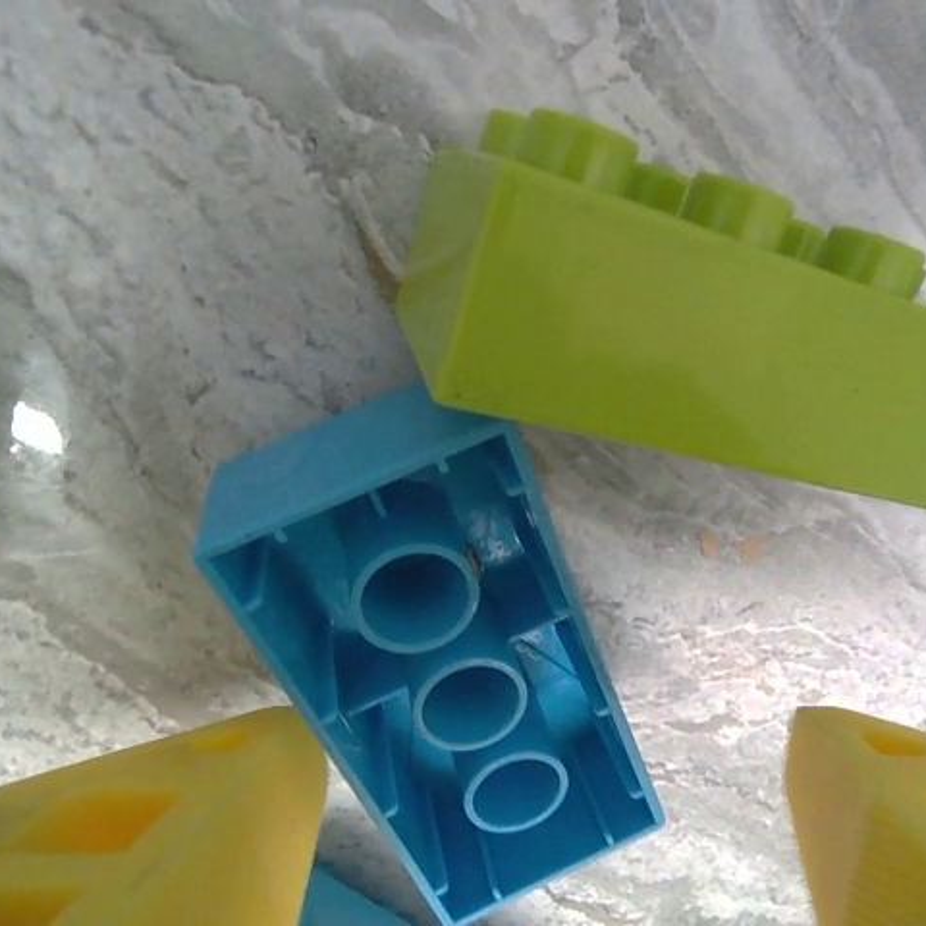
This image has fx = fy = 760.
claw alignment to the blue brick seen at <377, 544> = left: 1.7 cm, then up: 3.3 cm
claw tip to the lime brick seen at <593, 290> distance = 5.9 cm
